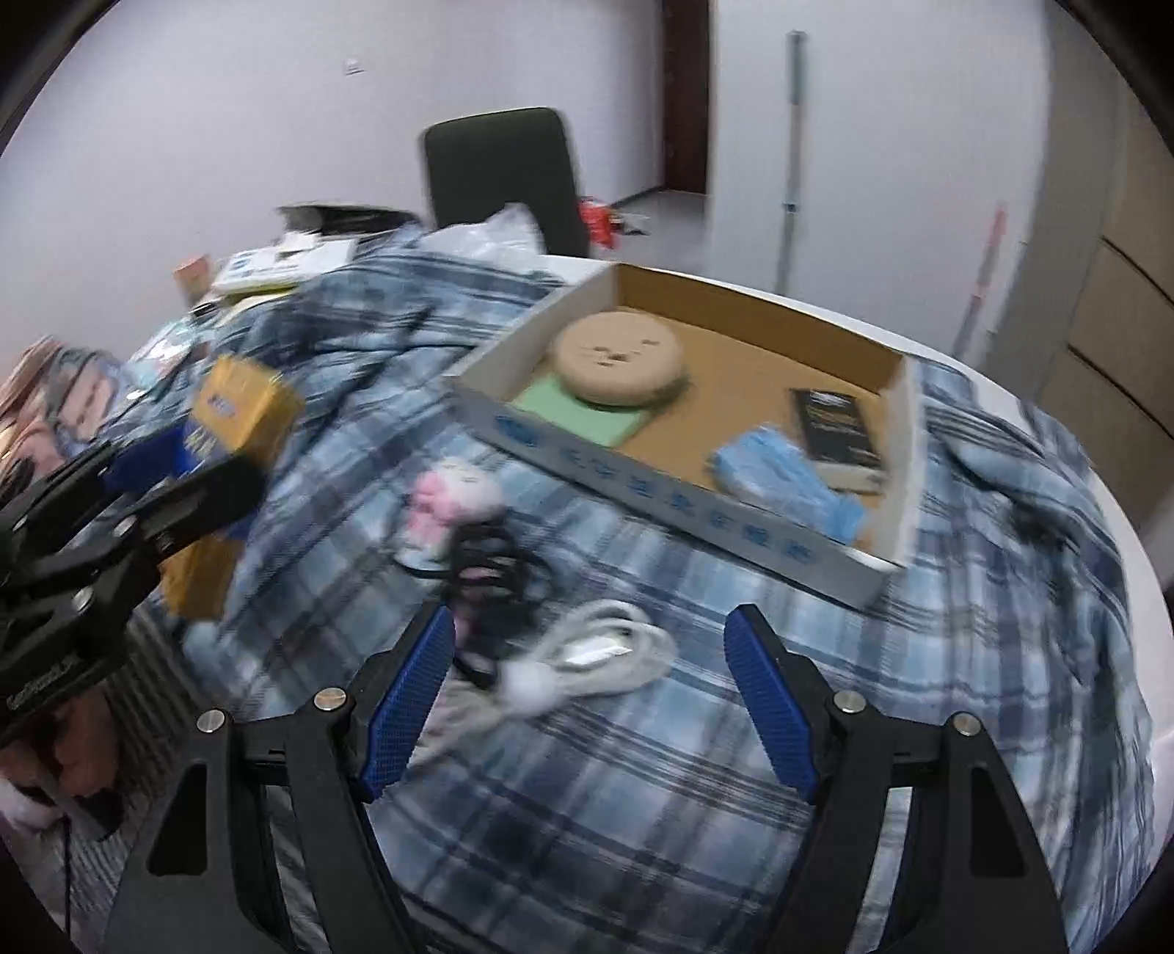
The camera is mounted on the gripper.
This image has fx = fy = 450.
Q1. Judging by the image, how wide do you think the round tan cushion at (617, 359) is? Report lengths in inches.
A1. 3.2

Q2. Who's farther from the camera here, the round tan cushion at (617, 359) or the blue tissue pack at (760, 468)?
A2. round tan cushion

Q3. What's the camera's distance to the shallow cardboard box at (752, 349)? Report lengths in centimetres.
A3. 30.8

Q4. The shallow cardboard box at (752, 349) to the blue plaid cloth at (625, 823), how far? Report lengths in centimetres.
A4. 30.7

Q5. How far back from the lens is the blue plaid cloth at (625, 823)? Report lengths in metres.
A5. 0.131

